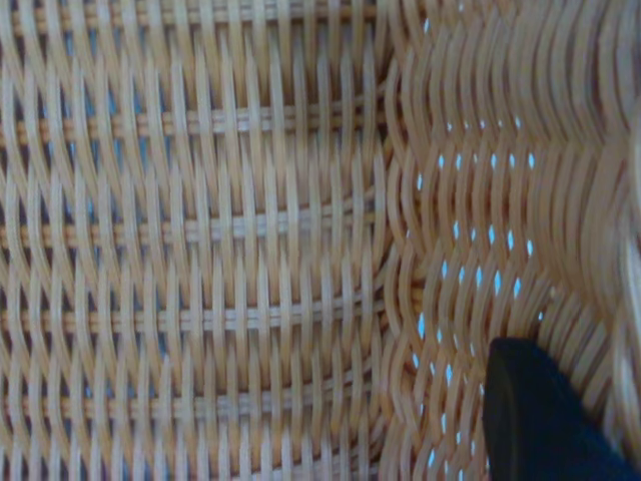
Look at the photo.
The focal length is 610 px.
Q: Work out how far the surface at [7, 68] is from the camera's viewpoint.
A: 0.163 meters.
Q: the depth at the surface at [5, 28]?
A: 0.160 meters.
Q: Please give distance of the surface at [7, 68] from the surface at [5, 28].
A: 0.010 meters.
